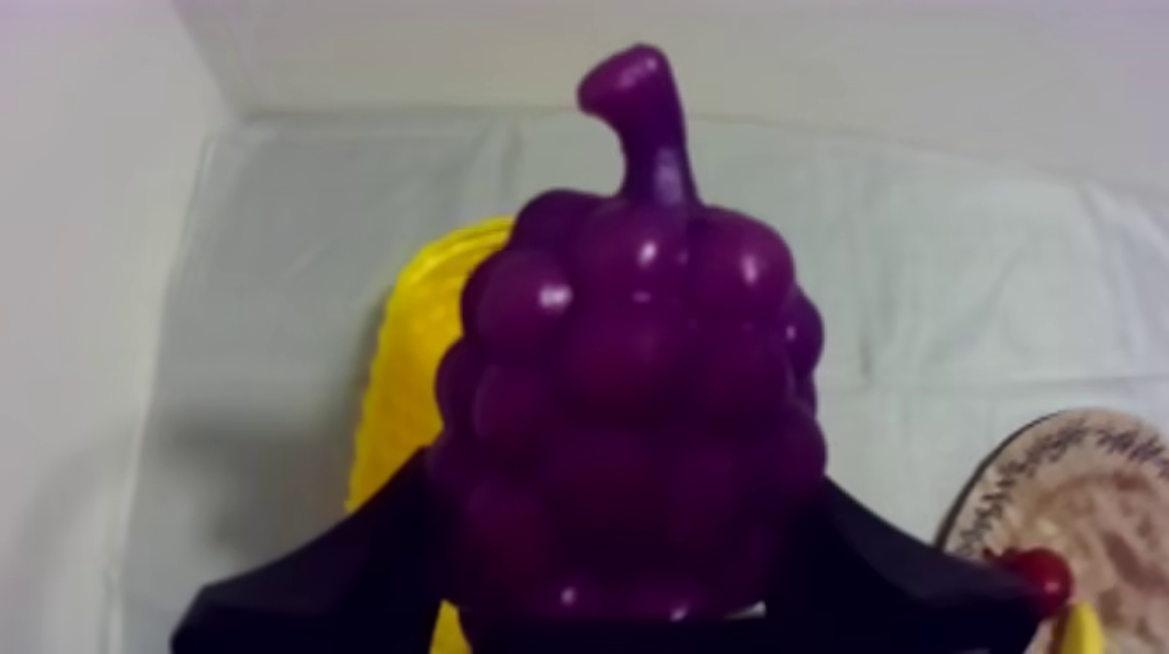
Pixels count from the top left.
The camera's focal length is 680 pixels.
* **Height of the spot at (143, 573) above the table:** 0 cm
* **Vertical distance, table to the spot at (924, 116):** 3 cm
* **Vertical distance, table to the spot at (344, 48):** 7 cm
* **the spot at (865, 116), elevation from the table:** 2 cm
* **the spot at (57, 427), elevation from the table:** 8 cm
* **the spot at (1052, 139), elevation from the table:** 4 cm
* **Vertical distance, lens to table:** 42 cm
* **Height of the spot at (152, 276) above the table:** 2 cm
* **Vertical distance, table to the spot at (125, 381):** 2 cm
